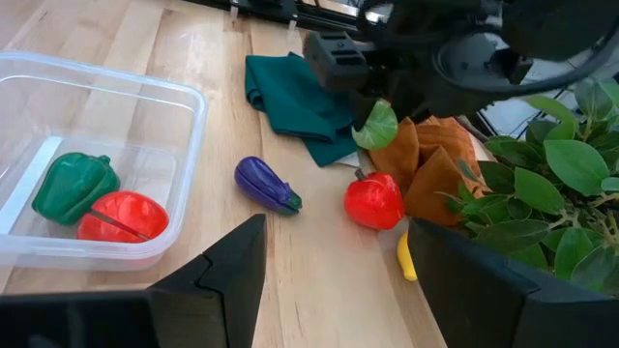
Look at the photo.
If the aim is to nudge the purple eggplant so it ends up further from the red pepper near <375, 201>, should the gripper contact the purple eggplant on its left or right side from the camera's perspective?
(A) right
(B) left
Answer: A
Scanning the photo from the right edge inward, does the purple eggplant show up later than the red pepper near <375, 201>?
(A) no
(B) yes
Answer: B
